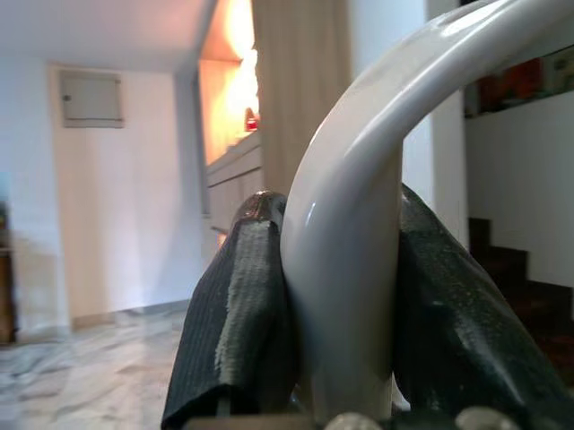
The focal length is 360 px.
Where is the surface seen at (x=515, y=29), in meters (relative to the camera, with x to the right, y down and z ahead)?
(0.053, -0.042, 0.084)

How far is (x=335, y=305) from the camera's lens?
0.062 metres

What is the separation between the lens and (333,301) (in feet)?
0.204

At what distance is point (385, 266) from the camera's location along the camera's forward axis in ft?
0.202

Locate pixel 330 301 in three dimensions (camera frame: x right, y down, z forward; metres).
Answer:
(0.007, 0.016, 0.062)

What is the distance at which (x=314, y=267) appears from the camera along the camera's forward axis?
6.1 cm

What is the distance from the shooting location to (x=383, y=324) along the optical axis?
0.215ft

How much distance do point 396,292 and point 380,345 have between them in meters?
0.011

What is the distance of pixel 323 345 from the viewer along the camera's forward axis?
0.065m

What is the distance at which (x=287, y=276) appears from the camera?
0.064 meters

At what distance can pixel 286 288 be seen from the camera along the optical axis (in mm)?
64

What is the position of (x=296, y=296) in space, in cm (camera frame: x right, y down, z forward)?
(0.1, 1.5, 6.4)

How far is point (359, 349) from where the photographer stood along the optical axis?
6.6cm
